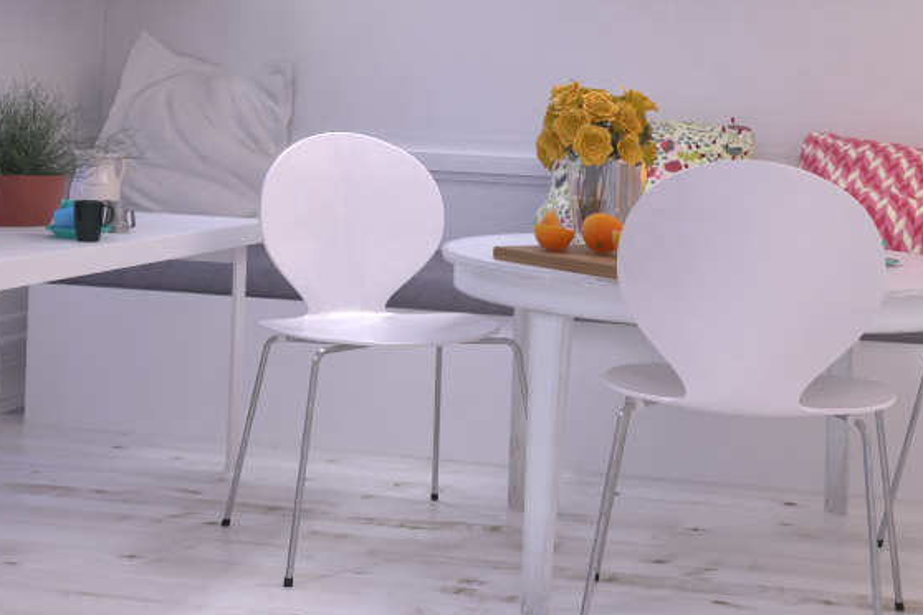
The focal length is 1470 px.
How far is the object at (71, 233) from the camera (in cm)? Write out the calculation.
Edge pixels: (45, 230), (111, 233)
Physical span ≈ 12.9 cm
Span in the image = √((111 − 45)² + (233 − 230)²) = 66 px
Distance from the camera = focal length × physical span ÷ span in the image = 1470 × 12.9 ÷ 66 = 287.3 cm
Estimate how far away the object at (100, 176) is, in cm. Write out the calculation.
Edge pixels: (69, 183), (121, 183)
Physical span ≈ 12.5 cm
Span in the image = 121 − 69 = 52 px
Distance from the camera = focal length × physical span ÷ span in the image = 1470 × 12.5 ÷ 52 = 353.4 cm
